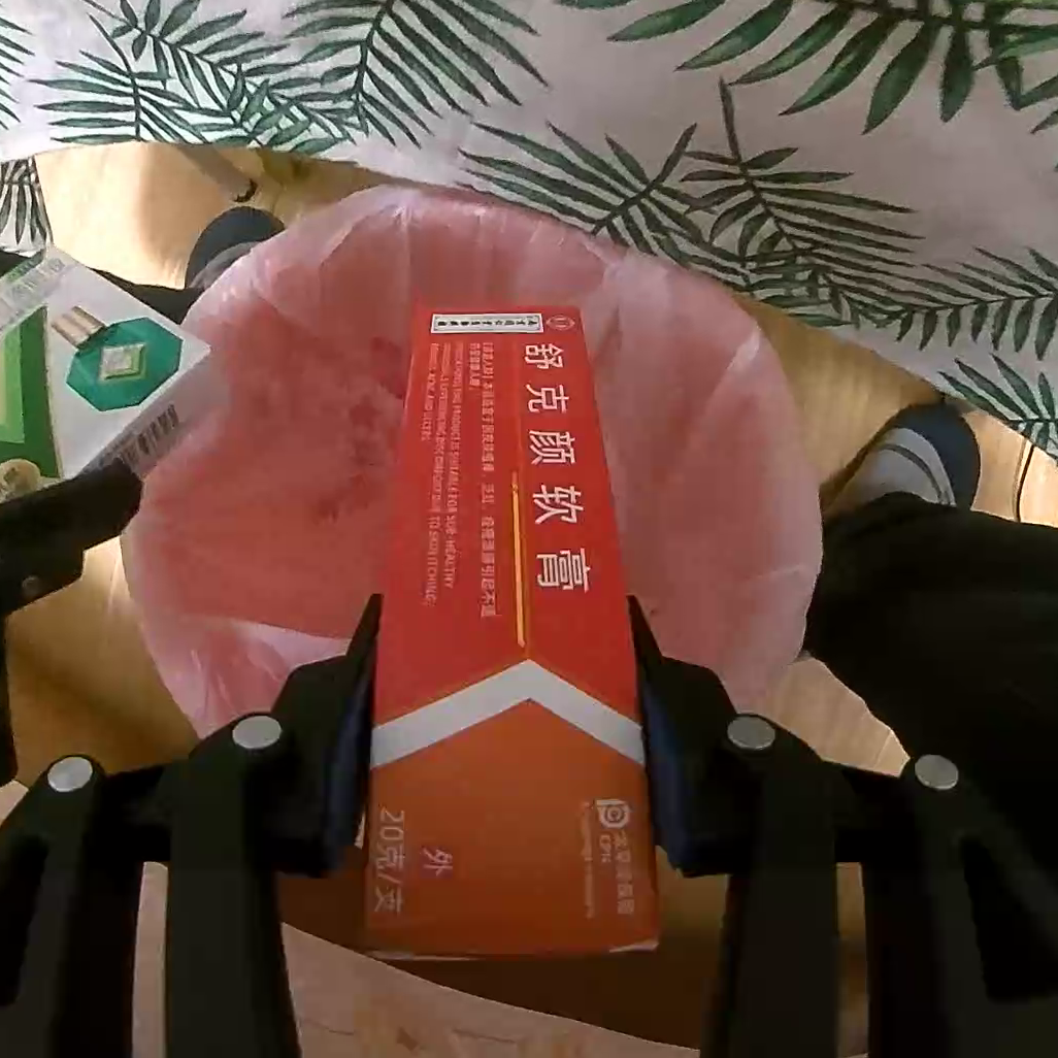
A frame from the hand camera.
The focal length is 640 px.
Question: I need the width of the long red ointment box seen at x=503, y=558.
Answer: ~4.0 cm

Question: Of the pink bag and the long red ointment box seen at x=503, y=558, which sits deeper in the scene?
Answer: the pink bag

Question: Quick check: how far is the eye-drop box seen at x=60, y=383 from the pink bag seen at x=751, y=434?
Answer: ~24.4 cm

